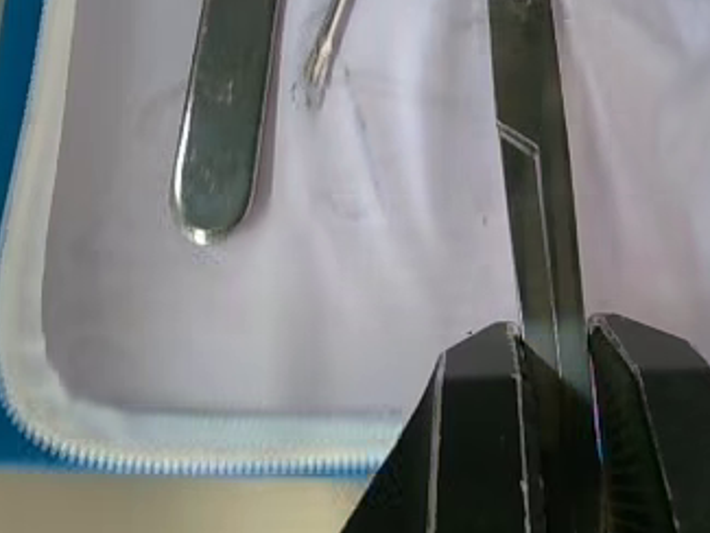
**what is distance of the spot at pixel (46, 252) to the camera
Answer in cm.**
12.5

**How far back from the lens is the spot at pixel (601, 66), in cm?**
12.7

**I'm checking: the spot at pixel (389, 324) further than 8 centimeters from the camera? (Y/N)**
Y.

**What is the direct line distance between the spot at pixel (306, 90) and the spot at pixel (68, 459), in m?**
0.063

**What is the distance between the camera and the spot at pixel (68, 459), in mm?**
125

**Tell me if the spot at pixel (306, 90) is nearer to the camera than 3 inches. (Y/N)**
N.

